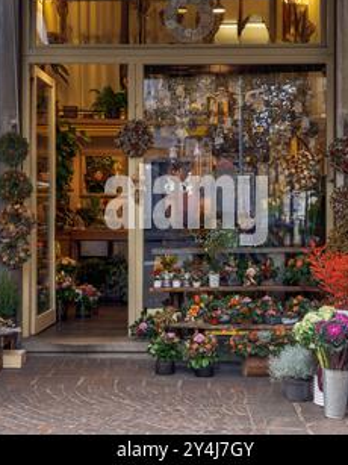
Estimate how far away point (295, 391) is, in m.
7.676
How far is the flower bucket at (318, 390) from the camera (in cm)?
745.3
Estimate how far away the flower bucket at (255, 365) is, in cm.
871.9
